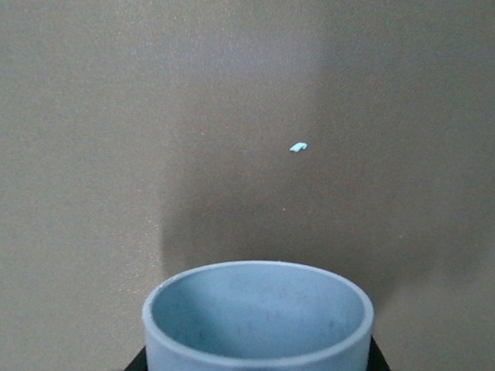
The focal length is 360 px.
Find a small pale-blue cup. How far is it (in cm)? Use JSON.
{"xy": [257, 344], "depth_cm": 14.8}
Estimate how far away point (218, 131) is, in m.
0.152
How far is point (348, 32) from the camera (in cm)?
14.4
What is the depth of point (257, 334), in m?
0.147
